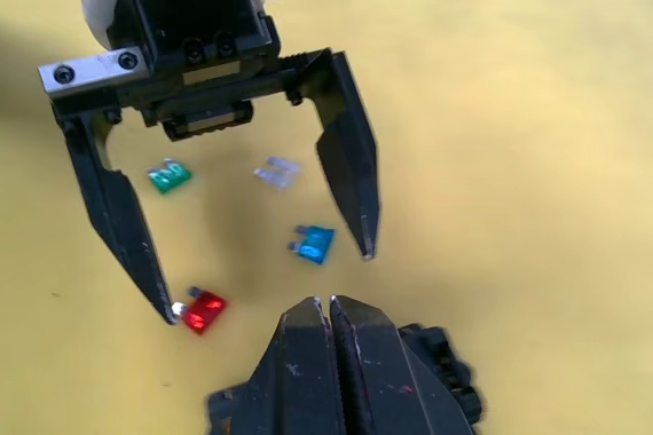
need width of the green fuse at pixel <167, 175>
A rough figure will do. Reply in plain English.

19 millimeters or so.

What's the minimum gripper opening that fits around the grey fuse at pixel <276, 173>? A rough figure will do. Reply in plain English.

Around 19 millimeters across.

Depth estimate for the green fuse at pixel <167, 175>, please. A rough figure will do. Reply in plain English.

Around 227 millimeters.

